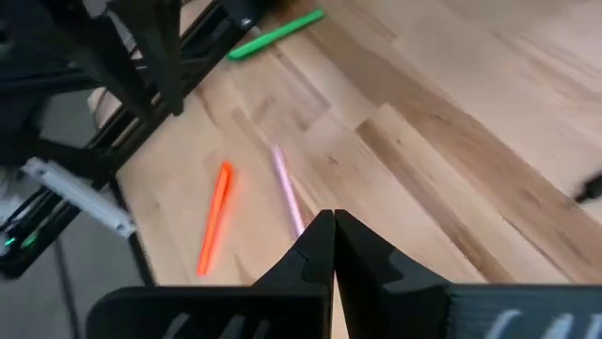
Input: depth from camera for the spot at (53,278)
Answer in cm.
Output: 190.6cm.
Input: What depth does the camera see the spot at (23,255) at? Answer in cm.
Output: I'd estimate 51.0cm.
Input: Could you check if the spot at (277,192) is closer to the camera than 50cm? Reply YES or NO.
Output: YES
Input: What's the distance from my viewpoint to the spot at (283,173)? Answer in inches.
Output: Its depth is about 13.7in.
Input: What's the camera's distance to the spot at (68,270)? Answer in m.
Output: The spot at (68,270) sits about 1.858m away.
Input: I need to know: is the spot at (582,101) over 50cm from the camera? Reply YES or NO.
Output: NO
